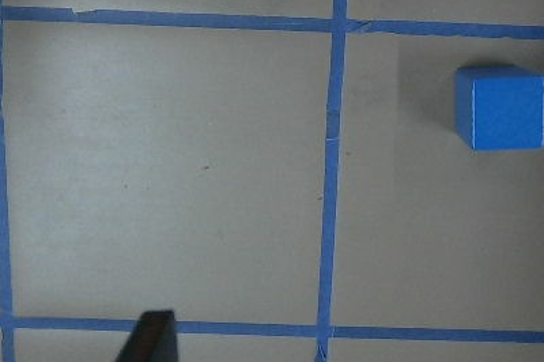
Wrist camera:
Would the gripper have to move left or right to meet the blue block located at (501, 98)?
Right
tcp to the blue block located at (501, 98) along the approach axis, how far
Roughly 26 centimeters
